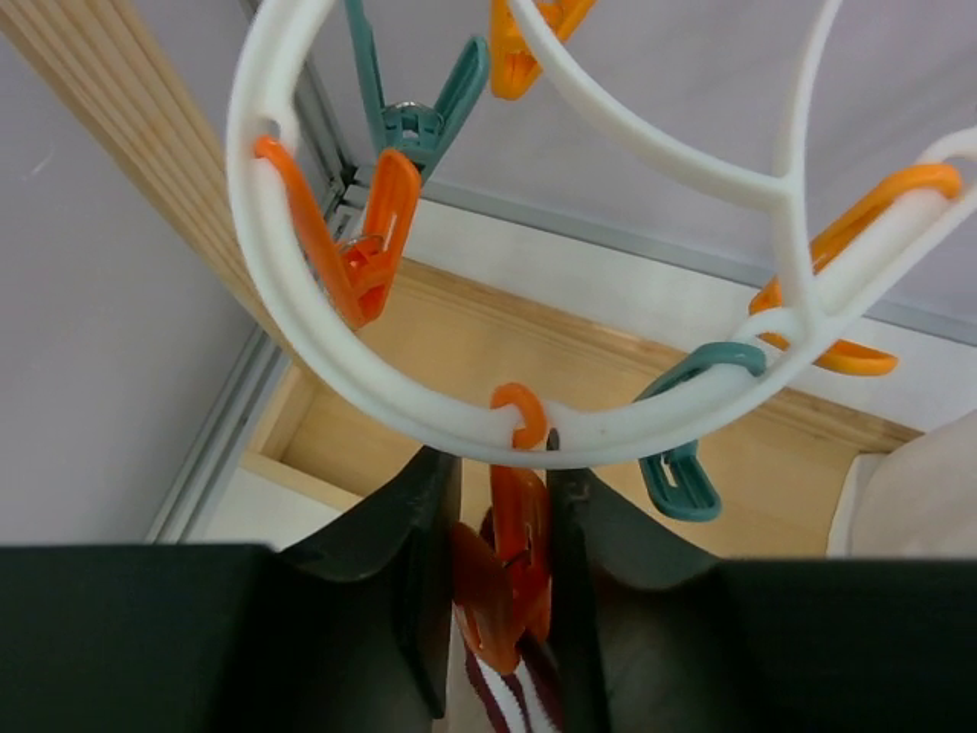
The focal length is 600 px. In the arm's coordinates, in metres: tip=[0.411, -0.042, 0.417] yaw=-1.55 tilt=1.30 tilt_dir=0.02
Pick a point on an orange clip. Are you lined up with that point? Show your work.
Orange clip: pixel (944, 179)
Going straight down, the gripper lands at: (500, 444)
Offset right in the picture ≈ 0.076 m
Offset up in the picture ≈ 0.025 m
Picture right, in the arm's axes = (cos(yaw), sin(yaw)) = (cos(-1.55), sin(-1.55)) = (0.021, -1.000)
Picture up, in the arm's axes = (-sin(yaw), cos(yaw)) = (1.000, 0.021)
Move = offset right × picture right + offset up × picture up = 0.076 × (0.021, -1.000) + 0.025 × (1.000, 0.021) = (0.027, -0.075) m
Goal = tip + move = (0.411, -0.042) + (0.027, -0.075) = (0.438, -0.117) m
Length of the move = √(0.027² + (-0.075)²) = 0.080 m
Lined up (within 0.02 m)? 0.080 ≥ 0.02, so no
